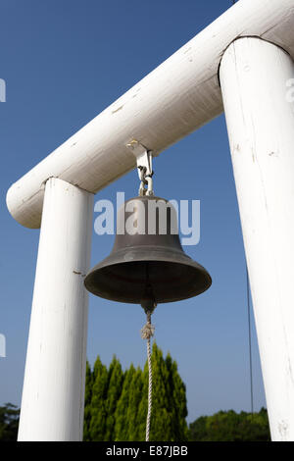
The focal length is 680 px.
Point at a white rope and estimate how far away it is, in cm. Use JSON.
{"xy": [148, 335], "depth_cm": 183.1}
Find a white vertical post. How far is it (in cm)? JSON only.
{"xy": [58, 319], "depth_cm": 203.7}
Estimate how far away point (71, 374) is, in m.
1.995
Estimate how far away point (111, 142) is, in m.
2.072
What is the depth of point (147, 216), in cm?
195.0
